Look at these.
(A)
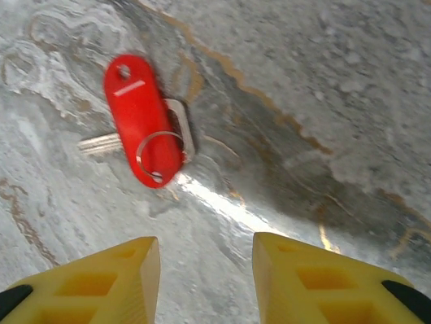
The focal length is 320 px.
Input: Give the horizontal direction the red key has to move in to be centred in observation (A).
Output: right
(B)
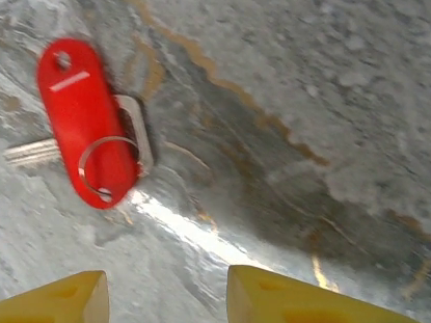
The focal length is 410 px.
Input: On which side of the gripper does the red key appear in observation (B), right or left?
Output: left
